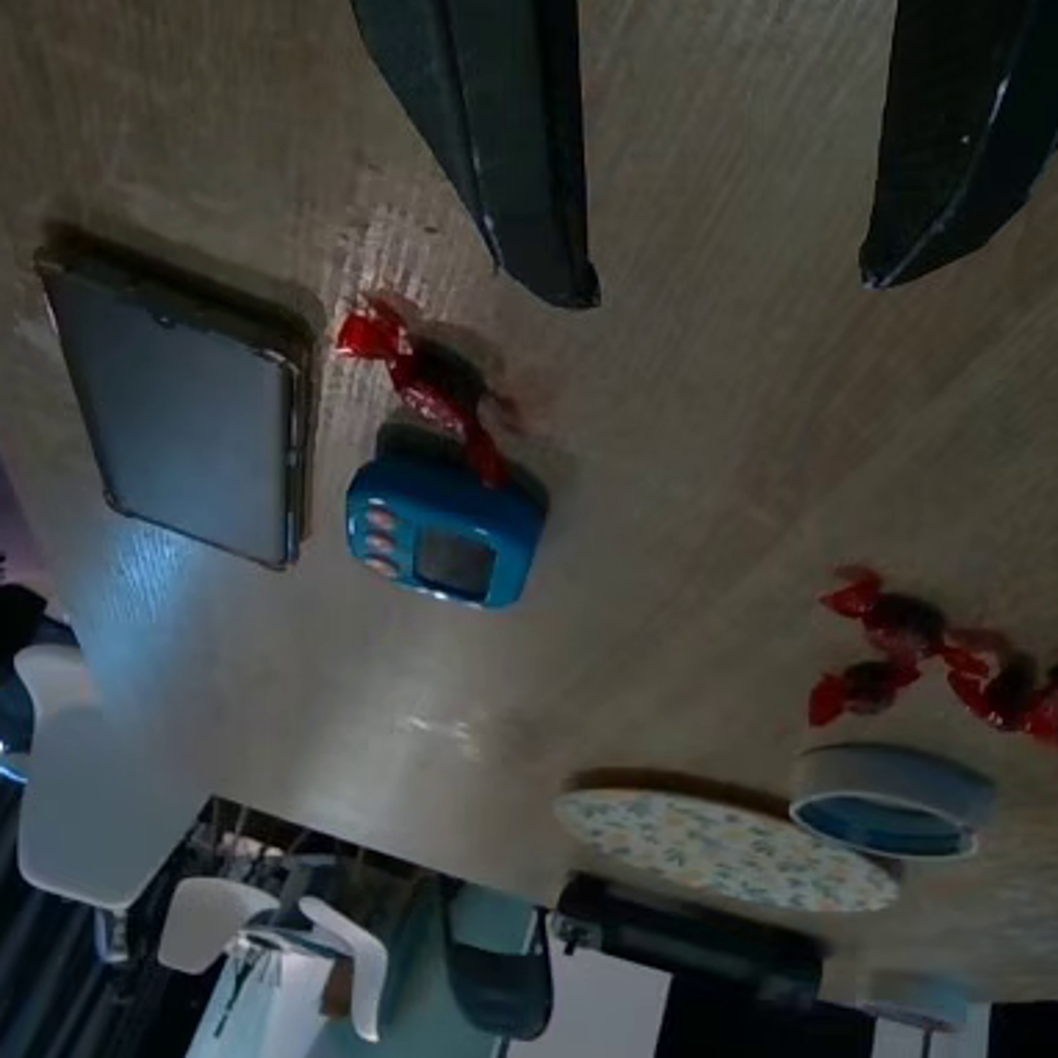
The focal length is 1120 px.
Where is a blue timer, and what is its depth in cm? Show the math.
Location: (427, 527)
Edge pixels: (348, 497), (532, 559)
Size in pixels = √((532 − 348)² + (559 − 497)²) = 194 px
Real size ≈ 5.7 cm
Distance = focal length × real size ÷ size in pixels = 1120 × 5.7 ÷ 194 = 32.9 cm
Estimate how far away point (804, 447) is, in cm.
27.6
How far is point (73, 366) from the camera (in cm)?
32.5
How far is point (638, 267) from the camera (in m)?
0.236
